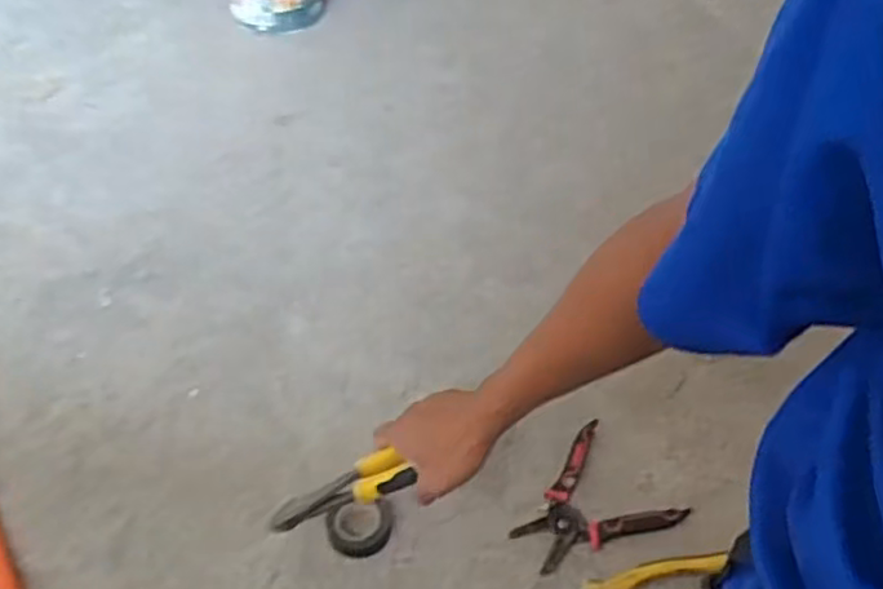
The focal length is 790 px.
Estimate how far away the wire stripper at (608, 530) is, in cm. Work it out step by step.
Endpoints: (509, 535), (690, 510)
True size ≈ 17.8 cm
Size in the image = √((690 − 509)² + (535 − 510)²) = 183 px
Depth = focal length × true size ÷ size in the image = 790 × 17.8 ÷ 183 = 76.8 cm
